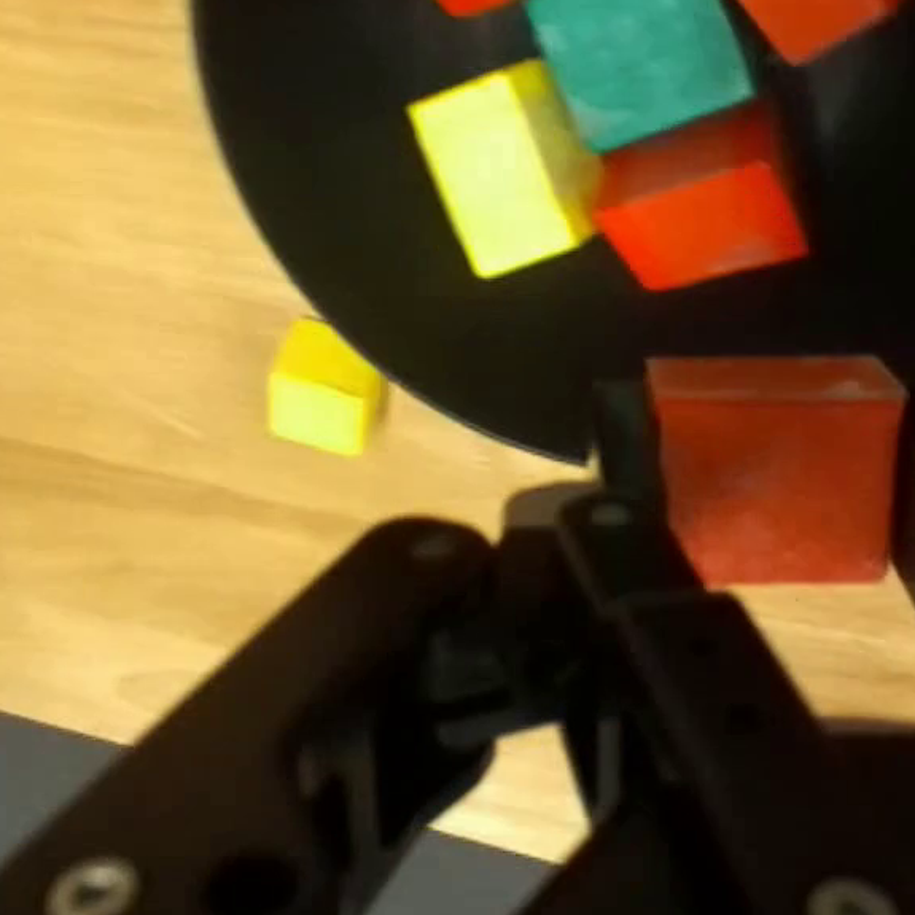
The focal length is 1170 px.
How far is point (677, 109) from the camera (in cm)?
24.8
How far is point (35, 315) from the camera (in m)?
0.366
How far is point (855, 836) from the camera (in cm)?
7.3
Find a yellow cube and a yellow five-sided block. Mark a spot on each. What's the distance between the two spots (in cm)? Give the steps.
Yellow cube: at (330, 389), depth ≈ 32.8 cm
Yellow five-sided block: at (513, 163), depth ≈ 25.0 cm
Gap in the image plane ≈ 7.5 cm
Depth gap = 32.8 - 25.0 = 7.8 cm
Straight-line distance = sqrt(gap in the image plane^2 + depth gap^2) = sqrt(7.5^2 + 7.8^2) = 10.8 cm
